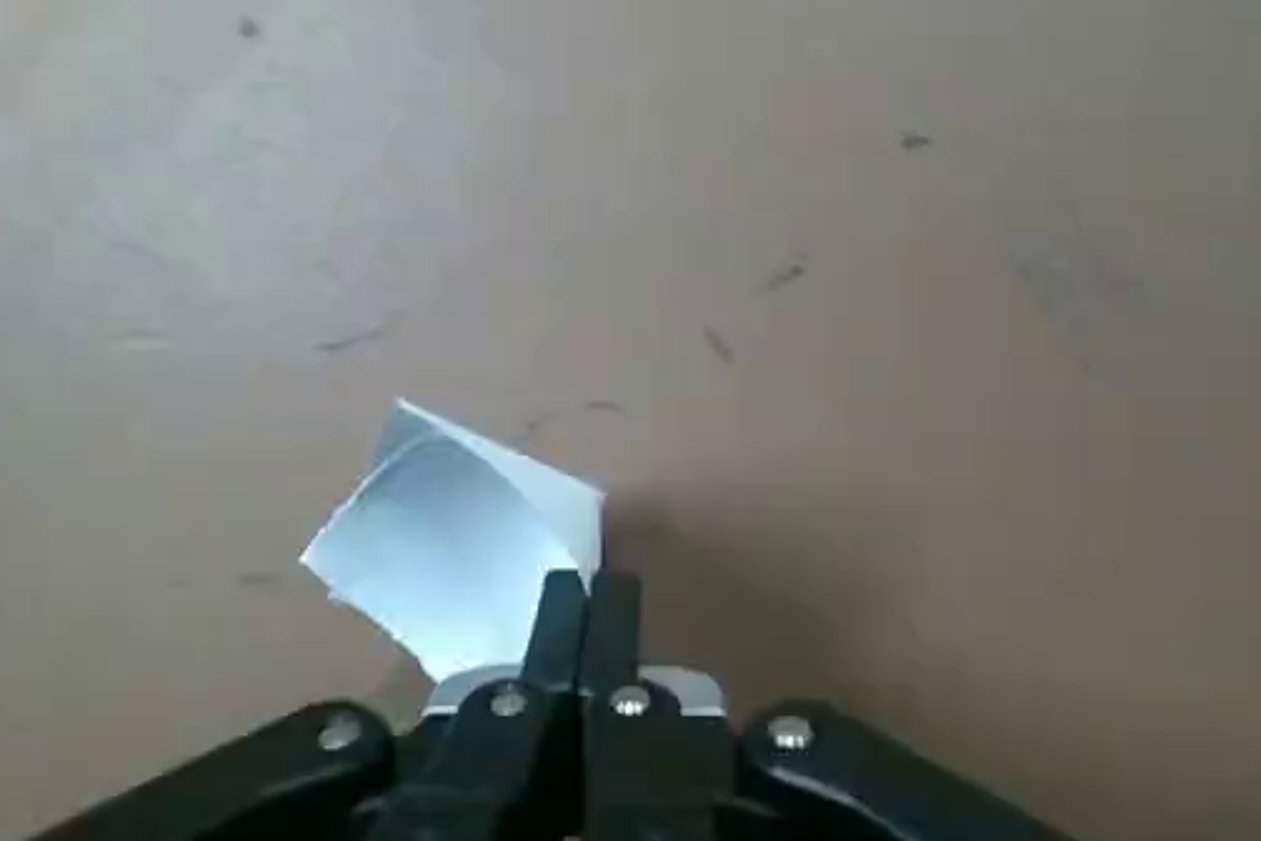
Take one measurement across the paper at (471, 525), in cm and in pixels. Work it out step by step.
Physical span: about 4.0 cm
Edge pixels: (401, 640), (517, 452)
Span in pixels = sqrt((517 - 401)^2 + (640 - 452)^2) = 221 px
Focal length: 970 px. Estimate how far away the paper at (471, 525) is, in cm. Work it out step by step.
Depth = focal length * physical span / span in pixels = 970 * 4.0 / 221 = 17.6 cm
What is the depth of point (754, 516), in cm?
18.5
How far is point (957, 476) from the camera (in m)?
0.176
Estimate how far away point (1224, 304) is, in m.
0.168
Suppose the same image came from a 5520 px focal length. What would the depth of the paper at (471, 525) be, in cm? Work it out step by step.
Depth = focal length * physical span / span in pixels = 5520 * 4.0 / 221 = 99.9 cm
